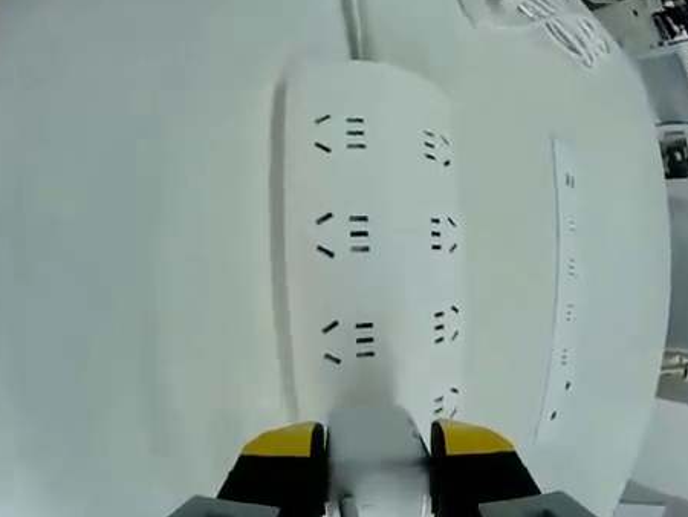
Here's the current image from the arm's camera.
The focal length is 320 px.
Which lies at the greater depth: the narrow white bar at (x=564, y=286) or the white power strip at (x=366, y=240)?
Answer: narrow white bar
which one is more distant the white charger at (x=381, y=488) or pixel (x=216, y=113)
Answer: pixel (x=216, y=113)
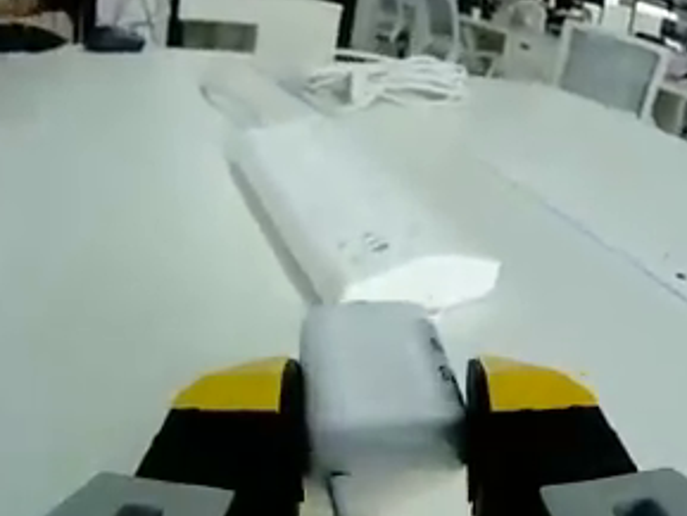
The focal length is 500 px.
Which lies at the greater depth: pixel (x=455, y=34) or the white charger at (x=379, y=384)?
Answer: pixel (x=455, y=34)
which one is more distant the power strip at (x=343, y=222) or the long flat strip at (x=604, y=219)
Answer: long flat strip
